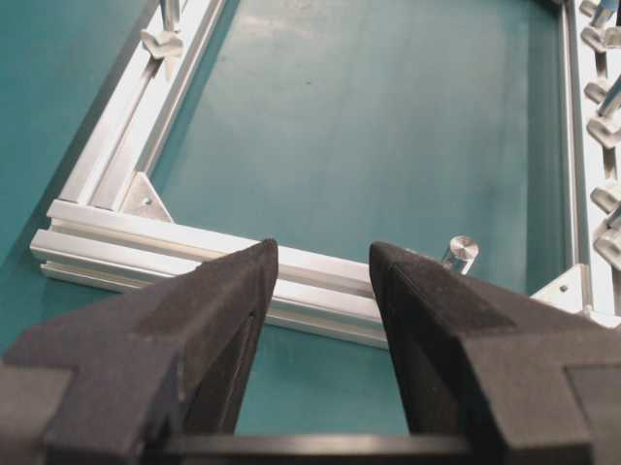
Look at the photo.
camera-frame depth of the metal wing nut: 0.373 meters
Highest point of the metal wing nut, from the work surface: 0.036 meters
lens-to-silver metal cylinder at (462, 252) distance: 0.255 meters
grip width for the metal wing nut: 0.024 meters
